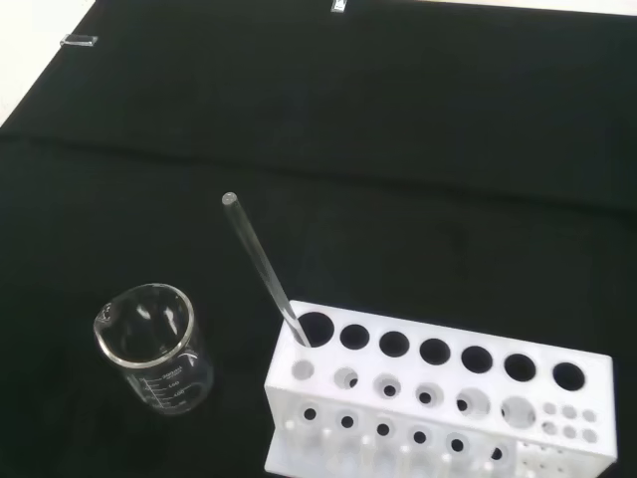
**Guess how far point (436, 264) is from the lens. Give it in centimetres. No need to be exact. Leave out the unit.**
58

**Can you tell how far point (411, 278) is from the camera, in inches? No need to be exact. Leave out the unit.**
22

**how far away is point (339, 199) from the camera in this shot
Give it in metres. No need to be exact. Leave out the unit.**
0.63

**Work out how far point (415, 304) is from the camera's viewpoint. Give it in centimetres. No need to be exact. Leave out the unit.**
55

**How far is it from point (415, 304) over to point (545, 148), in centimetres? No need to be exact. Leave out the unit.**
25

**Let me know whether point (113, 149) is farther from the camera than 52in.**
No.

